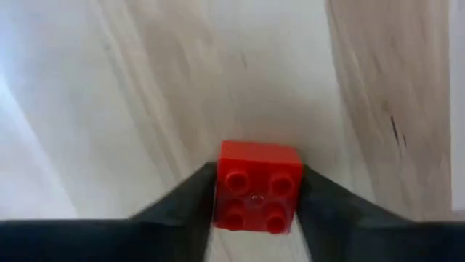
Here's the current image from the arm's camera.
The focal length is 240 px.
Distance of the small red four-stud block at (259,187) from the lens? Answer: Approx. 8.6 centimetres.
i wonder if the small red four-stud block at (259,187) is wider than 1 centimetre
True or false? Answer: True.
